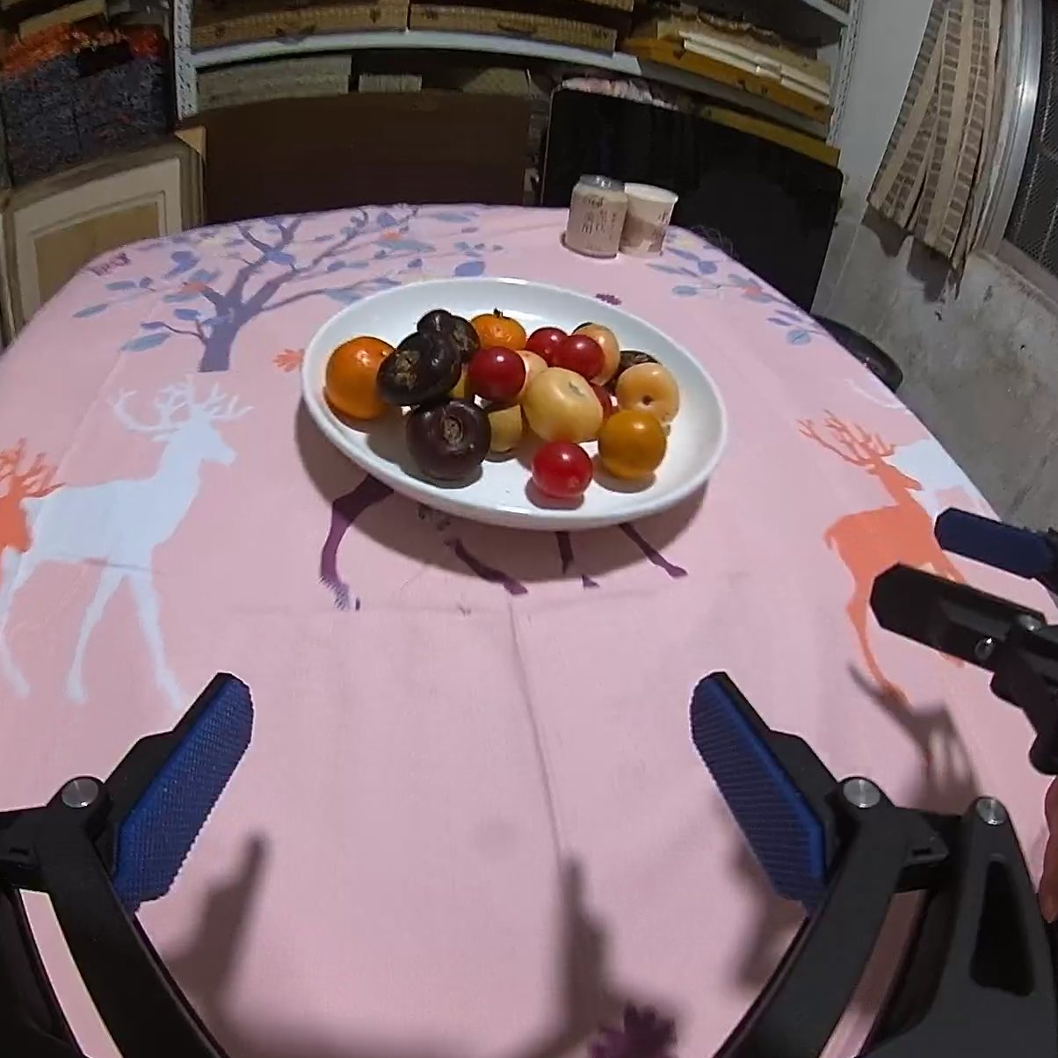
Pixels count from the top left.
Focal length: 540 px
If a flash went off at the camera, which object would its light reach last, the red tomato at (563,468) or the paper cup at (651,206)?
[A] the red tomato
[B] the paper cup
[B] the paper cup
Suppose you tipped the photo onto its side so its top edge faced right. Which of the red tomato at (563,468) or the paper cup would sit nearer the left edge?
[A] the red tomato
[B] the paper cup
[A] the red tomato
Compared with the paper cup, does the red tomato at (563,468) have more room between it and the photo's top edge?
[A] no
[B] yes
[B] yes
